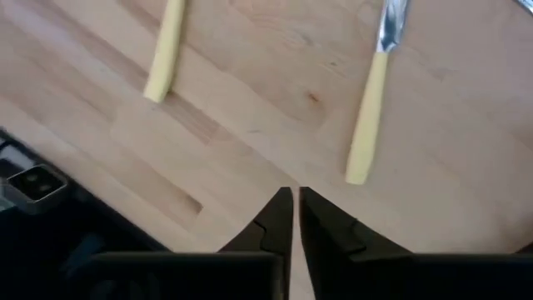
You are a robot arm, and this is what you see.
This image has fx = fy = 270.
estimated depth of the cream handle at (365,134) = 9 inches.
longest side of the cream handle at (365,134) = 4 inches.
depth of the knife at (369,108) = 9 inches.
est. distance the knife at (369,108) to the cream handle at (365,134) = 1 inch.
